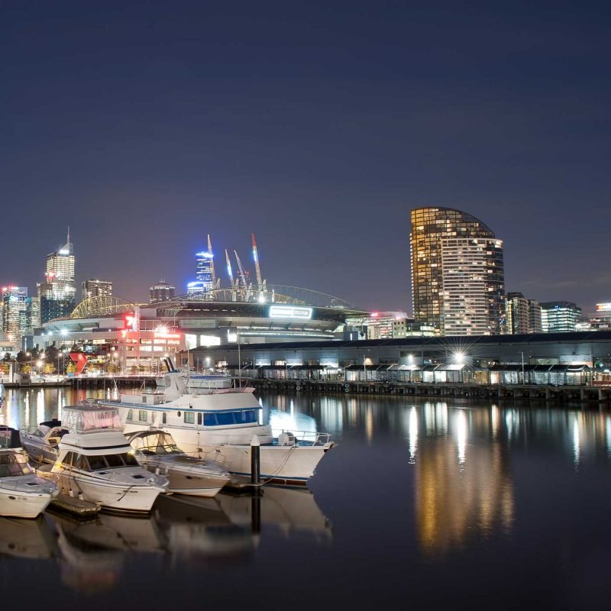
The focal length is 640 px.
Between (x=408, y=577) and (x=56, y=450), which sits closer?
(x=408, y=577)

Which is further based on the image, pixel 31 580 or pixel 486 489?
pixel 486 489

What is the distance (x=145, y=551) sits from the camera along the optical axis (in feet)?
66.4

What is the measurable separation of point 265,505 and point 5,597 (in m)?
10.6

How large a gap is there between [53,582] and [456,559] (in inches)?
470

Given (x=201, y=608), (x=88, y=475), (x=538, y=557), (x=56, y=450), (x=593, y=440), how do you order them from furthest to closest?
(x=593, y=440) → (x=56, y=450) → (x=88, y=475) → (x=538, y=557) → (x=201, y=608)

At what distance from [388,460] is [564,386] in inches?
1603

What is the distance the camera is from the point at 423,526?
23.1 metres

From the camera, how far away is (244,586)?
17812 mm

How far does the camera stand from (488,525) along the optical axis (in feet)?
75.6

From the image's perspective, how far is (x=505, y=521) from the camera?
23.6 metres

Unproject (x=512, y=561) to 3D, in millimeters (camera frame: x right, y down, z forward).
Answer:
(6333, 7855, 19547)

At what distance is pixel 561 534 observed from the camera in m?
22.2

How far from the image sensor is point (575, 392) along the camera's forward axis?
222ft

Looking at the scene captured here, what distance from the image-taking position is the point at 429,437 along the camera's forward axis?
44.0 meters

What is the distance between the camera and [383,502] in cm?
2644

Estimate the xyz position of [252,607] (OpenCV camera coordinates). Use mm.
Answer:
(-1376, 7831, 16531)

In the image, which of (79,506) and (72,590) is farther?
(79,506)

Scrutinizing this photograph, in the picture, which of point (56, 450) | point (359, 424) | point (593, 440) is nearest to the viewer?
point (56, 450)

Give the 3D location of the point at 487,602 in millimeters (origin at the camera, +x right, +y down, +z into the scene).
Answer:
(4772, 7773, 16703)

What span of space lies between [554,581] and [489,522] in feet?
17.5

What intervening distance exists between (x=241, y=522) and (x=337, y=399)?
5326 cm

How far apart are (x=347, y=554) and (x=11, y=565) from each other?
1022cm
